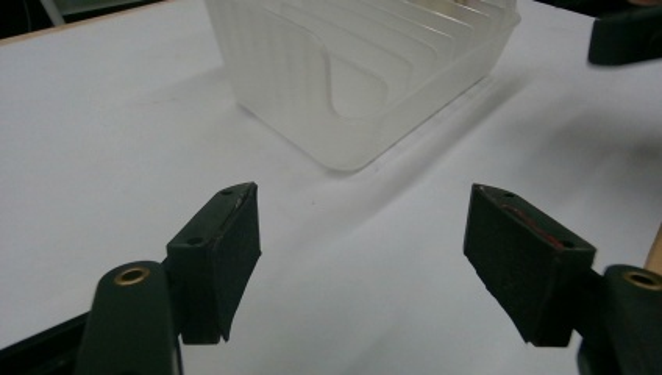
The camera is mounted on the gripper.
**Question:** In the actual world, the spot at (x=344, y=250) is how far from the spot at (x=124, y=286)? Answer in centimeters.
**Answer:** about 13.8 centimeters

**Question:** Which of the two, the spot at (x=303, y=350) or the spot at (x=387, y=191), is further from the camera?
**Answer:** the spot at (x=387, y=191)

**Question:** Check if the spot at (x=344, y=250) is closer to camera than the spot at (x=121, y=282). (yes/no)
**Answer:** no

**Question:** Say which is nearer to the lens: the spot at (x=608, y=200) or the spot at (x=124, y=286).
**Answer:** the spot at (x=124, y=286)

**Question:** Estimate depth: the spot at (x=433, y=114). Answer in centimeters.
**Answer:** about 27.5 centimeters

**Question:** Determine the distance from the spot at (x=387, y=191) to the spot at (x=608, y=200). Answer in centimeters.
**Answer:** about 14.8 centimeters

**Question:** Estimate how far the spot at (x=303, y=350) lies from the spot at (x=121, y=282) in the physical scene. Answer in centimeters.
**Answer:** about 11.2 centimeters

